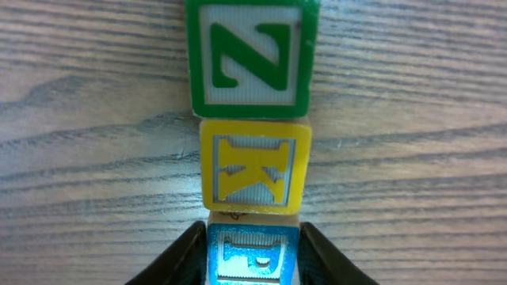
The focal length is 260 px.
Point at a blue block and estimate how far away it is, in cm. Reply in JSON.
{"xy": [253, 255], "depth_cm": 8.7}
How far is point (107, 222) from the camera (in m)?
0.120
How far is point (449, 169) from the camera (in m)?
0.106
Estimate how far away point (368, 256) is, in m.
0.126
